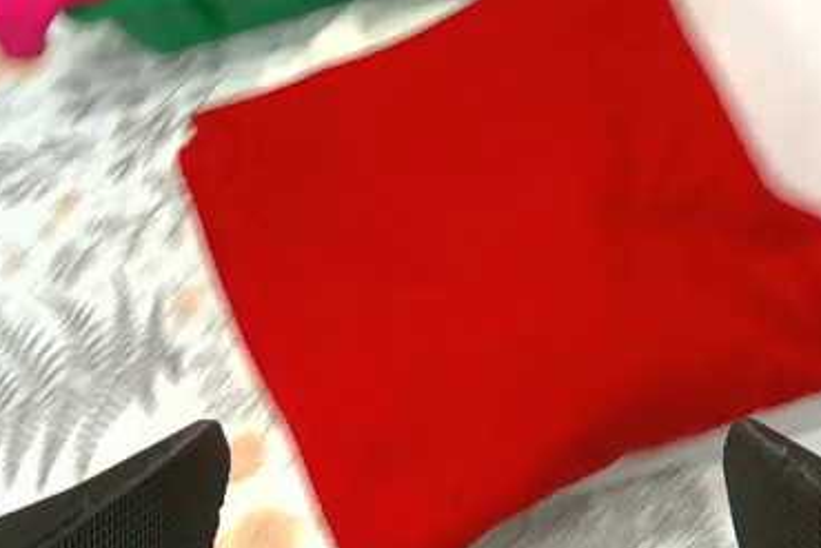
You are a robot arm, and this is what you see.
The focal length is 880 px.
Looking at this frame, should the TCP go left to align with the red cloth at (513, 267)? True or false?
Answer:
False
